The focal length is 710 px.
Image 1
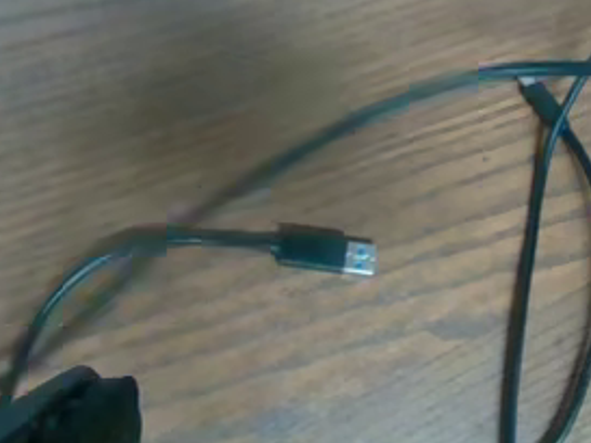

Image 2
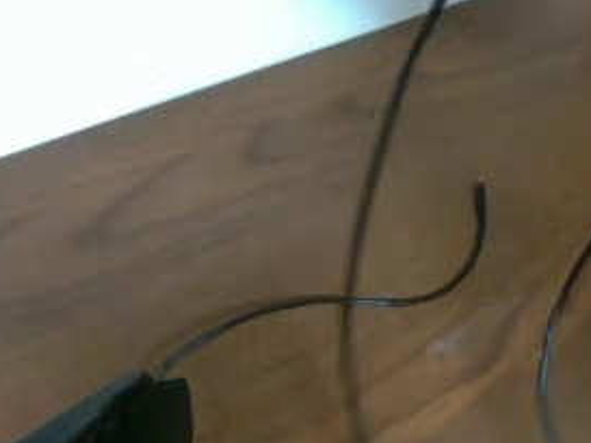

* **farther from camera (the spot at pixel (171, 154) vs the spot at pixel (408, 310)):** The spot at pixel (171, 154)
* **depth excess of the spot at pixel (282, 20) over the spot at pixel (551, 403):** 17.7 cm
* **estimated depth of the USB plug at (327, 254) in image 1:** 29.3 cm
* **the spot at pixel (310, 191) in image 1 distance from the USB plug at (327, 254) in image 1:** 2.9 cm
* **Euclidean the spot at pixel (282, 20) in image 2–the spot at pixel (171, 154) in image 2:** 15.5 cm
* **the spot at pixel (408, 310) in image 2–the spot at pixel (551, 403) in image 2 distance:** 11.0 cm
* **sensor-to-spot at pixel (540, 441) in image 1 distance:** 27.8 cm
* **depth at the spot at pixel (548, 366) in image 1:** 28.5 cm
